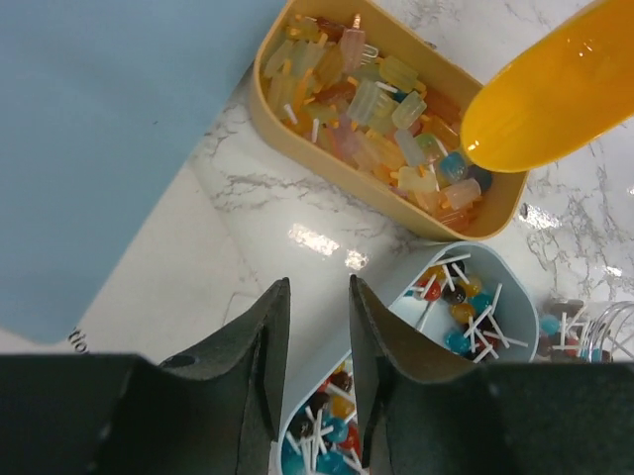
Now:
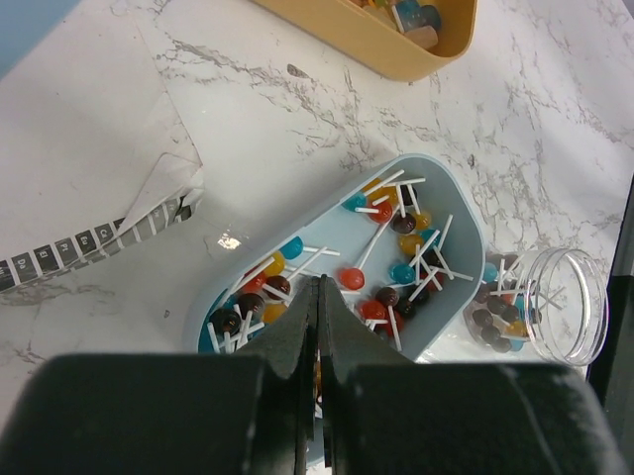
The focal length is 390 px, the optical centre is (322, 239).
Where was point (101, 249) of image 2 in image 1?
hidden
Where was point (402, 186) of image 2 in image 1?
[448, 264]
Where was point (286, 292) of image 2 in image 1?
[347, 388]
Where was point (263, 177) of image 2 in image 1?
[319, 280]
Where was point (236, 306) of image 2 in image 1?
[307, 408]
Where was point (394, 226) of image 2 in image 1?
[445, 297]
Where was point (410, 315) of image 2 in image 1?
hidden
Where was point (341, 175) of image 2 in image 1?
[391, 260]
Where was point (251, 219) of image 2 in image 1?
[313, 320]
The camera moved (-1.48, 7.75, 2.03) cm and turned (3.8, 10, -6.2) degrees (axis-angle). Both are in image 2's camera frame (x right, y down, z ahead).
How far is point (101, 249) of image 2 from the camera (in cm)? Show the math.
Match in image 1: hidden, so can't triangulate
Estimated depth ≈ 16.1 cm
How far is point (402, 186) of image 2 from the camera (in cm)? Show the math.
Match in image 1: (448, 264)
Lens distortion: small
With the camera's turn undone = (448, 264) rotated by (-3.8, -10, 6.2) degrees = (372, 298)
Shift in y = 298 - 186 = 112 px
Pixels from centre = 298 - 239 = 59 px
Depth = (focal length × move down - pixels from centre × move ahead) / shift = (390 × 7.75 - 59 × 2.03) / 112 = (3022.5 - 119.77) / 112 = 2902.73 / 112 = 25.9 cm
